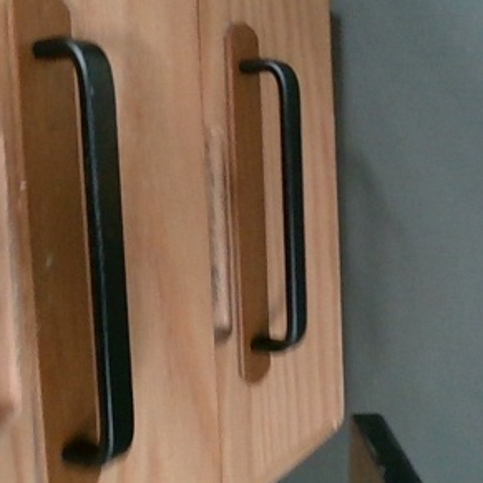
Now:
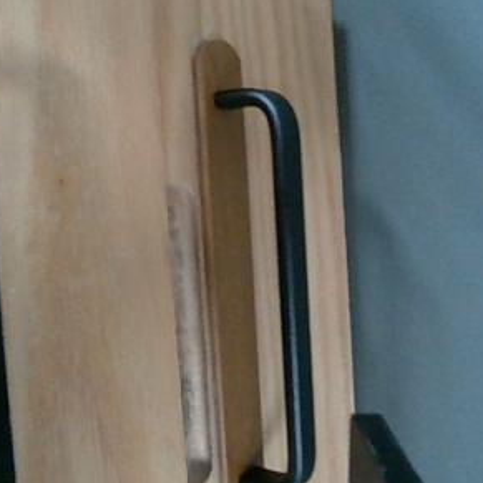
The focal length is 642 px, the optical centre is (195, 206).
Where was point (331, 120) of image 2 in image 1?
[326, 88]
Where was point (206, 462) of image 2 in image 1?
[228, 328]
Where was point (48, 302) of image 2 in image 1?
[130, 192]
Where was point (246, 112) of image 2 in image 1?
[261, 76]
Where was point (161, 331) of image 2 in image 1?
[199, 225]
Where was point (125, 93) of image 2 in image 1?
[178, 59]
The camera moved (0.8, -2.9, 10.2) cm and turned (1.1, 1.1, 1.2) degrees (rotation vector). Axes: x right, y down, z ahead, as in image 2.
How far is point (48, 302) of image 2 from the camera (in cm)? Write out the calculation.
In image 1: (130, 192)
Lens distortion: small
Without the rotation = (130, 192) rotated by (-1.1, -1.1, -1.2) degrees = (117, 206)
Disparity in y = 206 - 302 = -96 px
Pixels from centre = 206 - 206 = 0 px
Depth = (focal length · move down - pixels from centre · move ahead) / disparity = (642 · (-2.9) - 0 · 10.2) / (-96) = (-1861.8 - 0) / (-96) = -1861.8 / (-96) = 19.4 cm
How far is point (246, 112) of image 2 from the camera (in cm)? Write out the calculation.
In image 1: (261, 76)
Lens distortion: small
Without the rotation = (261, 76) rotated by (-1.1, -1.1, -1.2) degrees = (246, 88)
Disparity in y = 88 - 112 = -24 px
Pixels from centre = 88 - 206 = -118 px
Depth = (focal length · move down - pixels from centre · move ahead) / disparity = (642 · (-2.9) - (-118) · 10.2) / (-24) = (-1861.8 - (-1203.6)) / (-24) = -658.2 / (-24) = 27.4 cm
